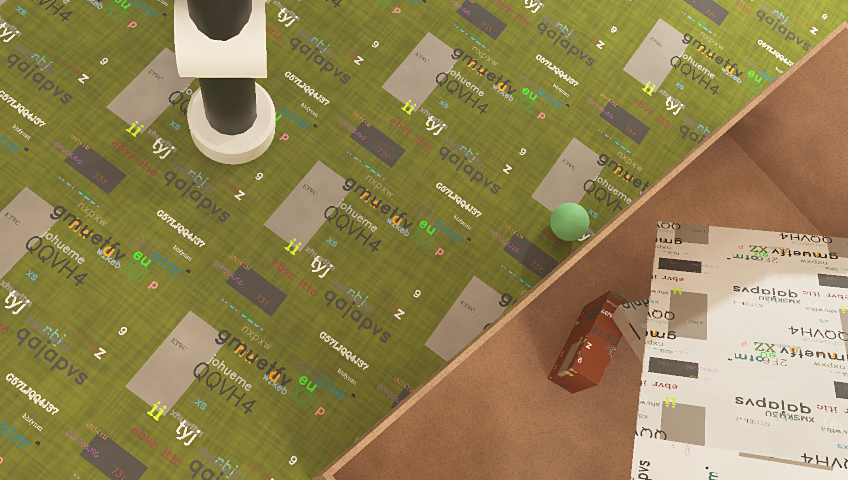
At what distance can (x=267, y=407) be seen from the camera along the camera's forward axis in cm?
77.3

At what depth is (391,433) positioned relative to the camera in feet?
2.56

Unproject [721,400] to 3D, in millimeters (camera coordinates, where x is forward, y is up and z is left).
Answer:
(620, -120, -223)

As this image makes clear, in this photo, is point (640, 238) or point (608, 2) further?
point (608, 2)

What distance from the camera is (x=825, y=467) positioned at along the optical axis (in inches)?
22.34

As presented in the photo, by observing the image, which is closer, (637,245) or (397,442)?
(397,442)

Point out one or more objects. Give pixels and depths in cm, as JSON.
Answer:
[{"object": "box", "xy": [589, 345], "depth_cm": 76.5}]

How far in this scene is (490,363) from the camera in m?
0.82

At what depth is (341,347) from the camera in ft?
2.63

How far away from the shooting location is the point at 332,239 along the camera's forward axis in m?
0.83

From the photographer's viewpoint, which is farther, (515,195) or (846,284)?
(515,195)

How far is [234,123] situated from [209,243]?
0.12 meters

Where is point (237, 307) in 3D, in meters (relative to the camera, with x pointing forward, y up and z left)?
(0.795, -0.065, 0.179)

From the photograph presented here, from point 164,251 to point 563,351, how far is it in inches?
15.87

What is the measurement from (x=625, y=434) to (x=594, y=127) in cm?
33.4

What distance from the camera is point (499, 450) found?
794 millimetres

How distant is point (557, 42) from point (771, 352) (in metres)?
0.44

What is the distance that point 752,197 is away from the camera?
92.4cm
